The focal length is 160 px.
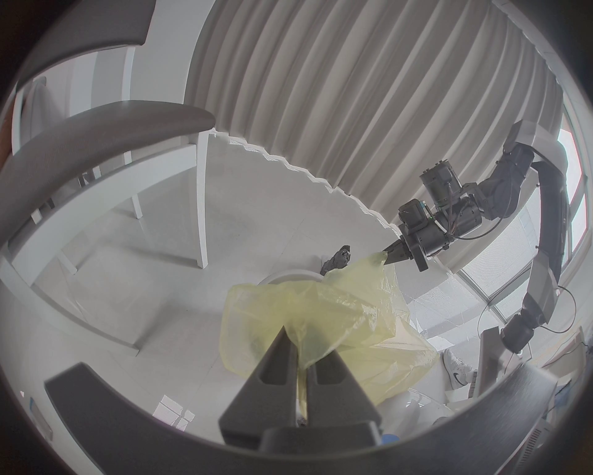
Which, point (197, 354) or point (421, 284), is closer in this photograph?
point (197, 354)

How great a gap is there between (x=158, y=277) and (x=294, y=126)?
134.7cm

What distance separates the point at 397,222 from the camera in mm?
1282

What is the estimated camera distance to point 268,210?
2.656ft

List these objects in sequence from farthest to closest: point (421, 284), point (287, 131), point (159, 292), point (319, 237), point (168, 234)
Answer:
point (287, 131), point (421, 284), point (319, 237), point (168, 234), point (159, 292)

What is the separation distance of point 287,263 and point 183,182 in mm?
686

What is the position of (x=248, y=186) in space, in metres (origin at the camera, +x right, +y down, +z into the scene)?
(-0.286, -0.305, 0.888)

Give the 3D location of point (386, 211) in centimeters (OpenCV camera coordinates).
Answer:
(77.9, -23.8, 128.9)

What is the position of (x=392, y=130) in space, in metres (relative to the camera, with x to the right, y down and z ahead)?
(0.688, -0.787, 0.918)

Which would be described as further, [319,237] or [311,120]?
[311,120]

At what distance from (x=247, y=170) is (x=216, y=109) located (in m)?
0.937

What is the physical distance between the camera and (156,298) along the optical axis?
0.352 meters

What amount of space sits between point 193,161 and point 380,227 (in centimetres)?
132.1

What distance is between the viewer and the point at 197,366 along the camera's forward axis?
29.5 centimetres

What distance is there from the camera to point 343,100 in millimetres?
907

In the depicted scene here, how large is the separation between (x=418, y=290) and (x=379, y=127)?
1197 mm

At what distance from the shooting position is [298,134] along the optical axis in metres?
1.141

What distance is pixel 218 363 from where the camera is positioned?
0.323m

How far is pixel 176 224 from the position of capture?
1.764 ft

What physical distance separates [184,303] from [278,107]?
1445 millimetres

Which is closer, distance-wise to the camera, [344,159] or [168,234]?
[168,234]

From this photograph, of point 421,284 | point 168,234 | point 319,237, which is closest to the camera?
point 168,234

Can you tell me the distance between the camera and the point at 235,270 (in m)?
0.526
